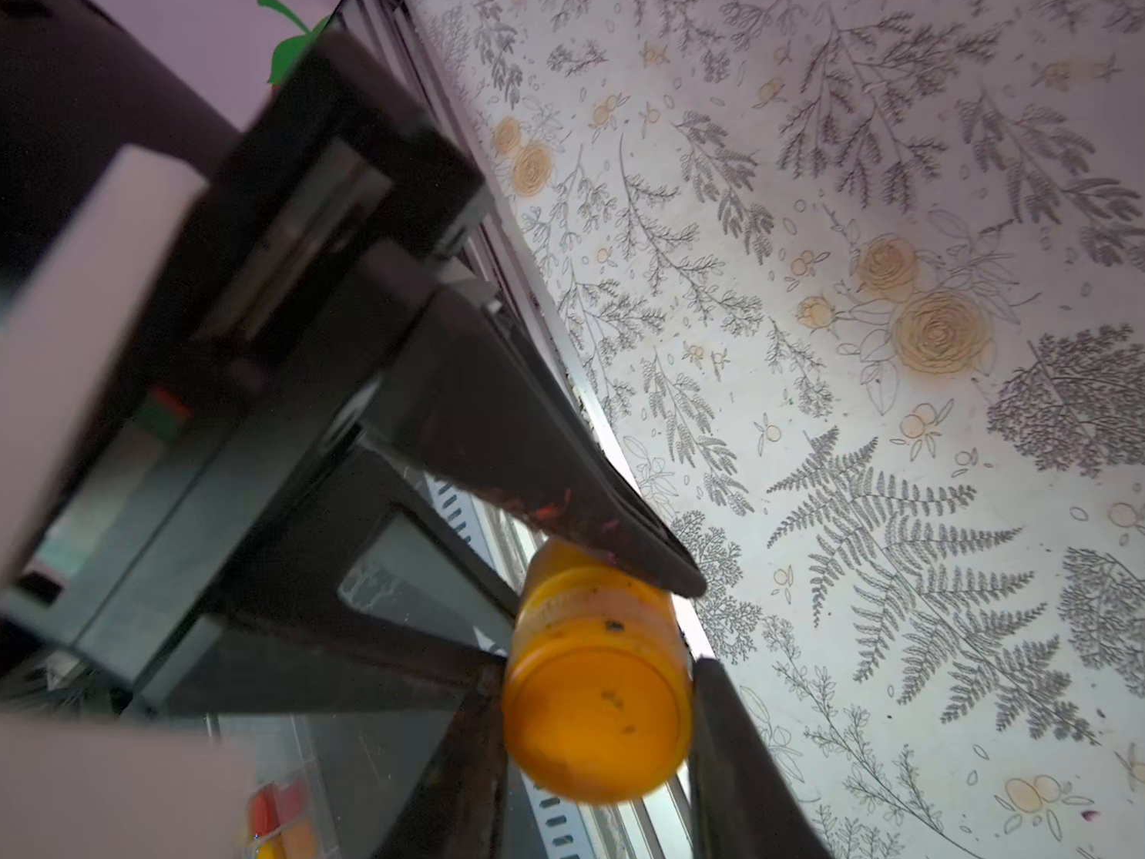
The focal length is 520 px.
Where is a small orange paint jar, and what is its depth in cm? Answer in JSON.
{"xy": [598, 687], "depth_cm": 7.8}
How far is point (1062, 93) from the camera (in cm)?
23.2
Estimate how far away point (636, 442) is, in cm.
33.9
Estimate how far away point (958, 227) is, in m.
0.251
